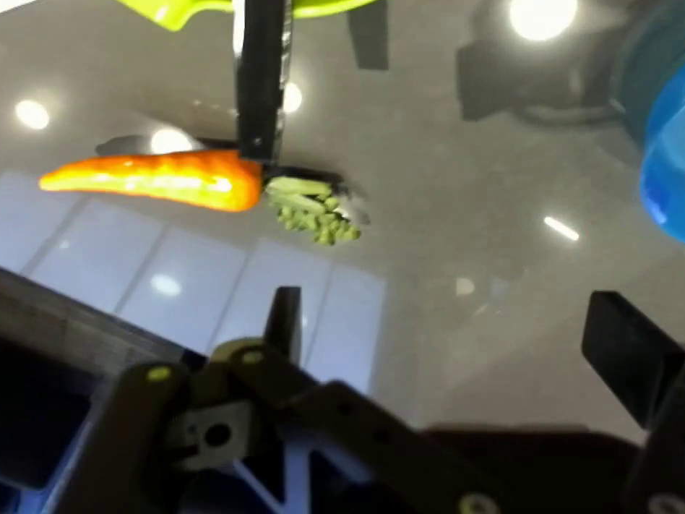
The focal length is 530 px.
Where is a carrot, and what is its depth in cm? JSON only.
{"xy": [152, 178], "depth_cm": 33.1}
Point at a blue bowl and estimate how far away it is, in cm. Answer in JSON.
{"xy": [683, 210], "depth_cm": 29.0}
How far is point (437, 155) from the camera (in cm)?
33.6
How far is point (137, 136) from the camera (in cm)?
37.1
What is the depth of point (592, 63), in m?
0.277
